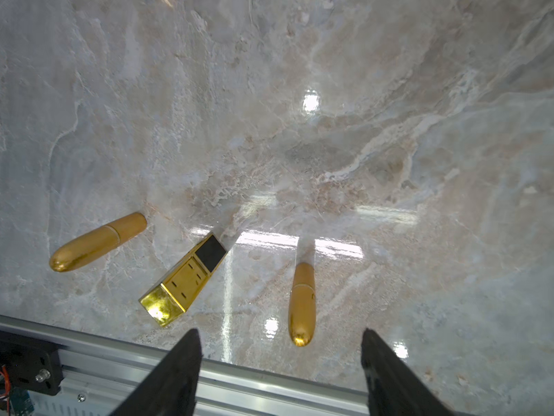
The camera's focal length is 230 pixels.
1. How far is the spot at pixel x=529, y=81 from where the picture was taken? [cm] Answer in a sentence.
The camera sees the spot at pixel x=529, y=81 at a depth of 14.6 centimeters.
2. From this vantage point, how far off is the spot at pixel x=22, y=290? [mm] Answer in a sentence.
Along the camera's viewing axis, the spot at pixel x=22, y=290 is 270 millimeters out.
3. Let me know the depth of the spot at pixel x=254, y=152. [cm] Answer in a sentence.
The estimated depth of the spot at pixel x=254, y=152 from the camera is 18.6 centimeters.
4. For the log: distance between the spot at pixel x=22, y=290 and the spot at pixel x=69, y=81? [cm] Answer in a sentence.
The direct distance between the spot at pixel x=22, y=290 and the spot at pixel x=69, y=81 works out to 22.9 centimeters.
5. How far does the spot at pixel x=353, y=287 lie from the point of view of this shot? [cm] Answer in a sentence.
In camera coordinates, the spot at pixel x=353, y=287 has a depth of 20.4 centimeters.
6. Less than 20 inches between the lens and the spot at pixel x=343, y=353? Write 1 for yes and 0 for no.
1
